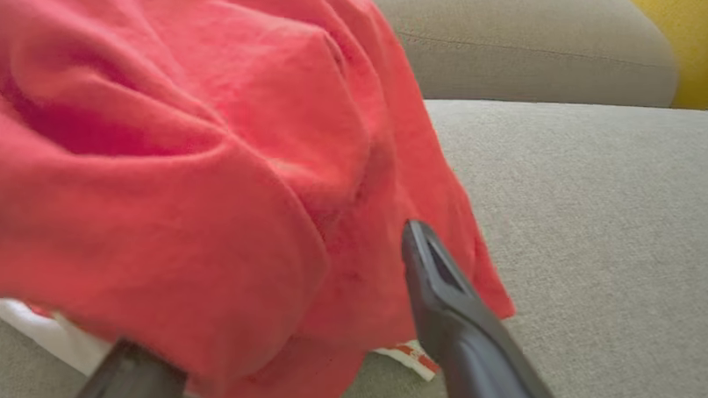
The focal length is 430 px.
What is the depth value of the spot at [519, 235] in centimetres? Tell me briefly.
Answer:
It's 27.8cm away.
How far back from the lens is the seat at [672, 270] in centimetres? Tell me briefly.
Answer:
Its depth is about 29.5cm.
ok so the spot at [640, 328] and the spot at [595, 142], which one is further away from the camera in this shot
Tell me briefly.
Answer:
The spot at [595, 142], it's more distant.
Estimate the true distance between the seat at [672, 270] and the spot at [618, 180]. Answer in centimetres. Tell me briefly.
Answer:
They're about 7.9cm apart.
